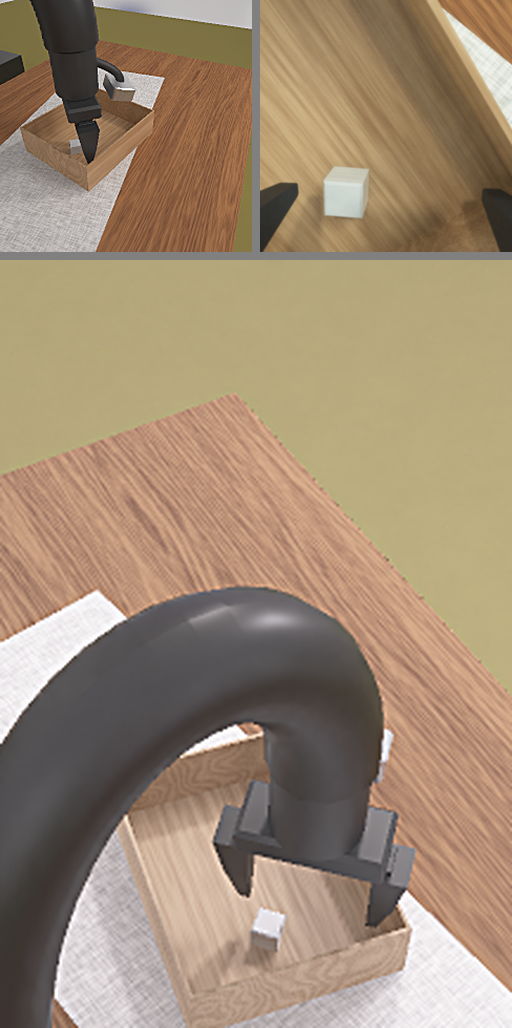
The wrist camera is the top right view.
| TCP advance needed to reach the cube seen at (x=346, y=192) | 0.4 inches |
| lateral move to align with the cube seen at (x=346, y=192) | Left 1.0 inches |
